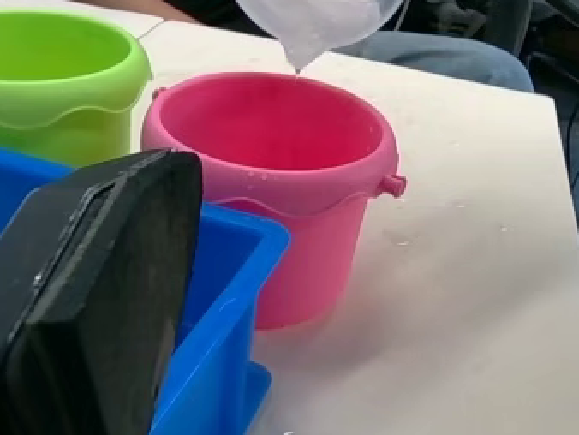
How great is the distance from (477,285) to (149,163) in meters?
0.309

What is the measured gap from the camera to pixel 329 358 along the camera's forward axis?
1.025ft

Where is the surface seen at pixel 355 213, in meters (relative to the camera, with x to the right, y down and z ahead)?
(0.029, -0.002, 0.296)

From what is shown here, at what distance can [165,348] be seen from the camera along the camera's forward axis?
86 mm

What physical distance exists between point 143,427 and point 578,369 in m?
0.290

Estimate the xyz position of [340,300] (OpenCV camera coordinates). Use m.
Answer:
(0.026, 0.043, 0.347)

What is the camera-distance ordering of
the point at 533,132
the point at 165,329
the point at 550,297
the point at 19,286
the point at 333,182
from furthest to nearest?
1. the point at 533,132
2. the point at 550,297
3. the point at 333,182
4. the point at 165,329
5. the point at 19,286

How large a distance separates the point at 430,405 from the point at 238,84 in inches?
6.94

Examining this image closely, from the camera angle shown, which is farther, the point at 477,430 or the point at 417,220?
the point at 417,220

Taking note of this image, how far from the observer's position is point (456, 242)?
397 millimetres

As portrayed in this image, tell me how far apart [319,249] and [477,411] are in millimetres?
101

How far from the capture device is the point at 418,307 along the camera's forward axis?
0.347m

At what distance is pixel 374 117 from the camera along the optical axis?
1.027 feet

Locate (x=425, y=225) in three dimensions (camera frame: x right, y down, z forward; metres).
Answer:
(0.084, 0.005, 0.409)

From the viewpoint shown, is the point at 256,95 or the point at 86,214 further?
the point at 256,95

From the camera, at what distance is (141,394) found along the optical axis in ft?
0.253

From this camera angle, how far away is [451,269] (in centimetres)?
37.5

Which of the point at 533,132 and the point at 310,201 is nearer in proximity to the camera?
the point at 310,201

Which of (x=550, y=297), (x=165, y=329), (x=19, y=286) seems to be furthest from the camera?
(x=550, y=297)

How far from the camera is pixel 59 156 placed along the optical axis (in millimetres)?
331

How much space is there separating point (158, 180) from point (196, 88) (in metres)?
0.249

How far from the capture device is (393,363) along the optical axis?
12.29 inches

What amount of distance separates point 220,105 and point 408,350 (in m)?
0.150
